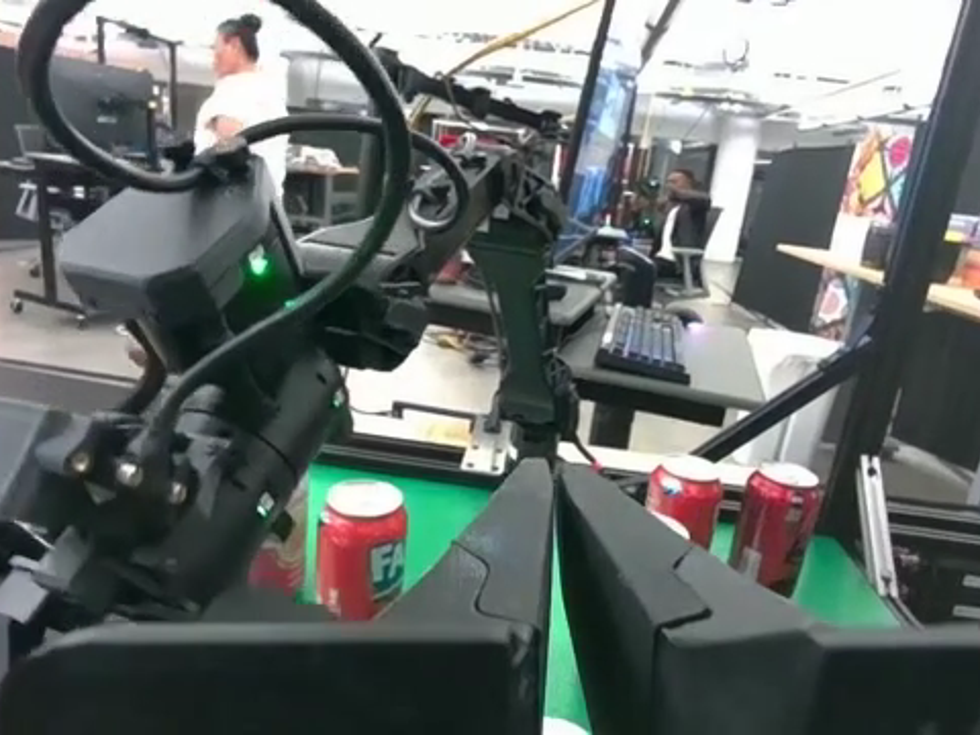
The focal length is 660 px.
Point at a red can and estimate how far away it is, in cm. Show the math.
Location: (362, 517)
Edge pixels: (316, 546), (402, 553)
Span in the image = √((402 − 316)² + (553 − 546)²) = 86 px
Real span ≈ 6.0 cm
Depth = focal length × real span / span in the image = 660 × 6.0 / 86 = 46.0 cm
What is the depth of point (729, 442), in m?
0.753
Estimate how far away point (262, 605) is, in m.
0.196
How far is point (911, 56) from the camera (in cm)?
449.7
